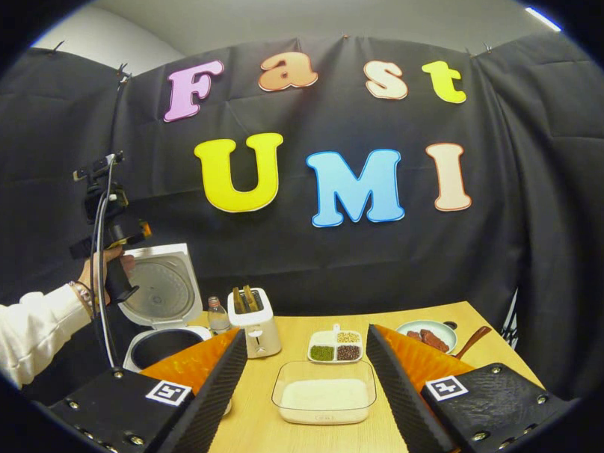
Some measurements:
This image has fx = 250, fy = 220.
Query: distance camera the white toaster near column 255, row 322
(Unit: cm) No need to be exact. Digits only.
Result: 57
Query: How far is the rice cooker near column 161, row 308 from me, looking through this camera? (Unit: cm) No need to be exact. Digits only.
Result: 50
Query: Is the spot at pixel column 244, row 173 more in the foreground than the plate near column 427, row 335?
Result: no
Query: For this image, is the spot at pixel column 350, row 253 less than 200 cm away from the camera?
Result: yes
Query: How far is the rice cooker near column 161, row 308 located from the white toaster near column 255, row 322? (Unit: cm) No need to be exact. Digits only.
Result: 25
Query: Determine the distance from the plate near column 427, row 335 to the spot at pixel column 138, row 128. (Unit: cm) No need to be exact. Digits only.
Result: 137
